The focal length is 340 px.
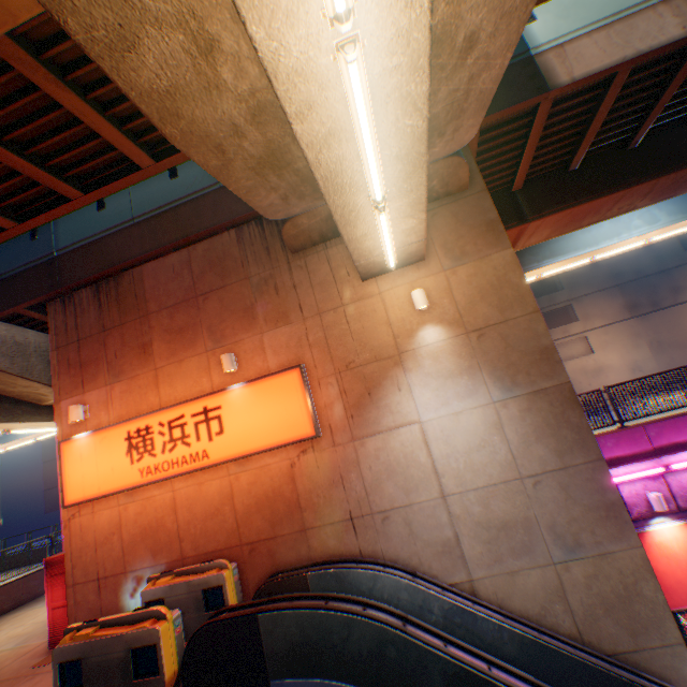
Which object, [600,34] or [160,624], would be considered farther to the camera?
[600,34]

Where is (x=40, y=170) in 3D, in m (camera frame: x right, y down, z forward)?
(-5.65, -3.23, 6.39)

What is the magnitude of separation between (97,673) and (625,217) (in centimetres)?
2206

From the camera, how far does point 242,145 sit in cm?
457

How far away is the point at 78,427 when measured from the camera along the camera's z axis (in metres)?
9.02

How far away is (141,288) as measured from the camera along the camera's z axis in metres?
9.41

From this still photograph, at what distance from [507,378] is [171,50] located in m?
7.11

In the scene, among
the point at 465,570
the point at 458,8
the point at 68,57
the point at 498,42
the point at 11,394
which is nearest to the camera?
the point at 458,8

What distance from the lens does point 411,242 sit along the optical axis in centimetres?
679

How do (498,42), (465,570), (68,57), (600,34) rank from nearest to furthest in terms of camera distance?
(498,42), (68,57), (465,570), (600,34)

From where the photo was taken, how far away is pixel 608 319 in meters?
29.2

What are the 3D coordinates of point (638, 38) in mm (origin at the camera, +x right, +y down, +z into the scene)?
(6651, -6894, 7754)

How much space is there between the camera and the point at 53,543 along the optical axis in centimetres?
1537

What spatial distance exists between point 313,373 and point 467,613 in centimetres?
528

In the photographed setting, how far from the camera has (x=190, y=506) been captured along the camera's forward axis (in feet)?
26.1

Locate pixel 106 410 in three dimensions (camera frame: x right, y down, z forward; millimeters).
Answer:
(-6153, 1744, 8930)

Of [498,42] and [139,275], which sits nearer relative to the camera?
[498,42]

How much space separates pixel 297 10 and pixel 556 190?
11.2 m

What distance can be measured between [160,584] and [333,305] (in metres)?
6.94

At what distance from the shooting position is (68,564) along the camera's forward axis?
837cm

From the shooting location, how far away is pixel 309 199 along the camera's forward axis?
6934 millimetres

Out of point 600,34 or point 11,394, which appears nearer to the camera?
point 600,34

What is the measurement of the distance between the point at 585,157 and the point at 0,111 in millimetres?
14409
